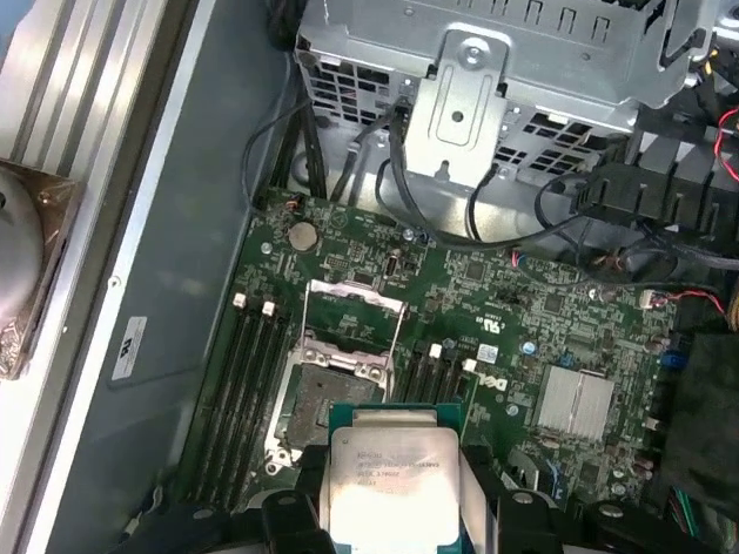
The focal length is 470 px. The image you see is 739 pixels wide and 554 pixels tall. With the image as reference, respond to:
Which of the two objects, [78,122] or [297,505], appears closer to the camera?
[297,505]

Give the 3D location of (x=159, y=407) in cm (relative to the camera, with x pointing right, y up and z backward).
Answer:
(-12.2, -7.6, -26.7)

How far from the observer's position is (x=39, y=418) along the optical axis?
0.17 meters

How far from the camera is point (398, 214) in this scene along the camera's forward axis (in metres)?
0.34

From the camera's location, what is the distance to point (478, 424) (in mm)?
318

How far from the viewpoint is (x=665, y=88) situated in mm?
208

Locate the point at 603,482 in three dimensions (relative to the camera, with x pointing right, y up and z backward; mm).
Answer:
(159, -140, -313)

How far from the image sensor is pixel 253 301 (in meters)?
0.31

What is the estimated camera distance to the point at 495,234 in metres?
0.34

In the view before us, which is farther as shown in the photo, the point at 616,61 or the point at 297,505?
the point at 616,61

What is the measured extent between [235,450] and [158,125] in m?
0.22

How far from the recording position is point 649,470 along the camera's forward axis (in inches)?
12.03

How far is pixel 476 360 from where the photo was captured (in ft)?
1.05

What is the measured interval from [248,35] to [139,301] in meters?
0.15

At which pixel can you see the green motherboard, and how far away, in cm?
[501, 302], 32.5 cm

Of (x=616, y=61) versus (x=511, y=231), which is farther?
(x=511, y=231)

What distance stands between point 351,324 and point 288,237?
0.248 ft

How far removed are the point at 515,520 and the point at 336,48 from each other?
24.5 cm
